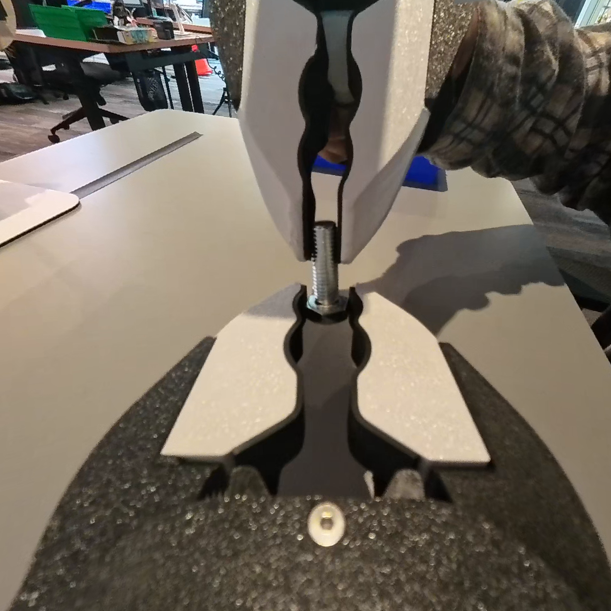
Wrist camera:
What distance separates pixel (396, 323) from pixel (520, 372) in cm? Number only.

19.3

Pixel (42, 190) and pixel (87, 47): distance in cm? Number only.

203.6

What is the distance between the camera and pixel (134, 235) in cm? Number only.

35.9

